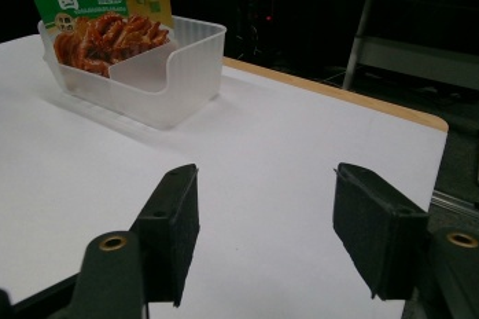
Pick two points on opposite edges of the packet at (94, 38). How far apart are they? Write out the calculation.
Actual size ≈ 14.8 cm
Edges: (52, 38), (170, 38)
Apparent size = 170 - 52 = 118 px
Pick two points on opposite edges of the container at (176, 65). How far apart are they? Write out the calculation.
Actual size ≈ 23.3 cm
Edges: (56, 76), (222, 70)
Apparent size = √((222 - 56)² + (76 - 70)²) = 166 px
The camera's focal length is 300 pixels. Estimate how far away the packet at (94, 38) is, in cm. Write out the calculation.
Depth = focal length × actual size / apparent size = 300 × 14.8 / 118 = 37.6 cm
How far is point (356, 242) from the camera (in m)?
0.085
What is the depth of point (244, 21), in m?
1.862
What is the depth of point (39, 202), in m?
0.275
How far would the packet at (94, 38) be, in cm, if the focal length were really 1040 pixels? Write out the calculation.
Depth = focal length × actual size / apparent size = 1040 × 14.8 / 118 = 130.4 cm
